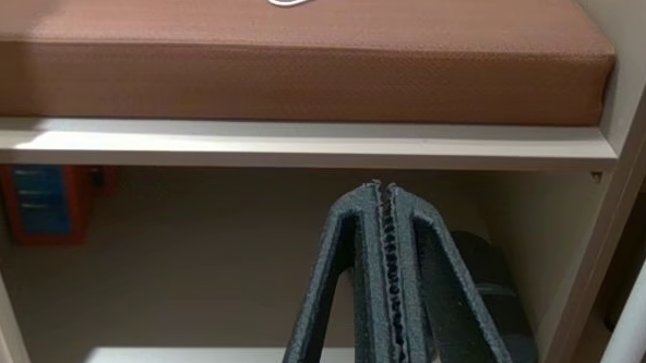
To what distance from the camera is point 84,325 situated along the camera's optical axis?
38.46 inches

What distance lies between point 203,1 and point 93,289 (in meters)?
0.491

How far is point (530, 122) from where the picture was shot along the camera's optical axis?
0.761 metres

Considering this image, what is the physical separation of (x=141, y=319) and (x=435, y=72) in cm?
55.0

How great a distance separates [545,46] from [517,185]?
1.071 feet

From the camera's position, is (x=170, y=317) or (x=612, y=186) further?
(x=170, y=317)

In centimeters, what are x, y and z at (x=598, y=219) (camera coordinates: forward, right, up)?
(76.7, 29.9, -4.3)

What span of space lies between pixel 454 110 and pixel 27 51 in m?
0.432

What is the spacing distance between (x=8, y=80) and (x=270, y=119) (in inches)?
10.42

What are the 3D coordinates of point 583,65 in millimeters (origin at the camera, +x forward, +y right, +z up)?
(729, 263, 116)

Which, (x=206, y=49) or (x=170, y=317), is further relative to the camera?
(x=170, y=317)

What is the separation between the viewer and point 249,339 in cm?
96.4

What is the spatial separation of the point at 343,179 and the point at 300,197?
0.300 feet

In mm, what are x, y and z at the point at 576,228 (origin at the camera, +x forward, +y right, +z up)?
(814, 292, -55)

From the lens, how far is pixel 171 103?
2.396 ft

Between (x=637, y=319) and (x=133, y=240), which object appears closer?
(x=637, y=319)

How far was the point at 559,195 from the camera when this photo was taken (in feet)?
2.848

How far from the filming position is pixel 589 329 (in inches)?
41.10

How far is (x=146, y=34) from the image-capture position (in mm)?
702

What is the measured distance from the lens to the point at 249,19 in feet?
2.405

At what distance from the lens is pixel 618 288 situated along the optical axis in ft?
3.399
